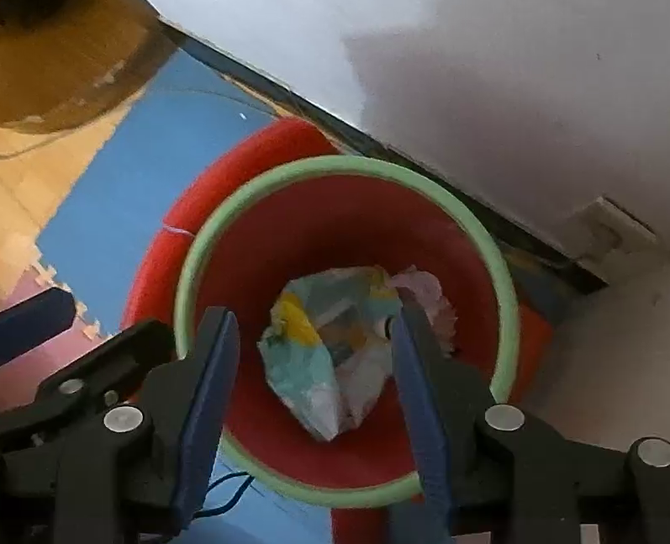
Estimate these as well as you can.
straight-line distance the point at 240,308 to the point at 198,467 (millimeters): 368
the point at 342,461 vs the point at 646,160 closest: point at 646,160
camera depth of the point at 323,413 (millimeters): 429
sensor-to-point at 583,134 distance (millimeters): 374
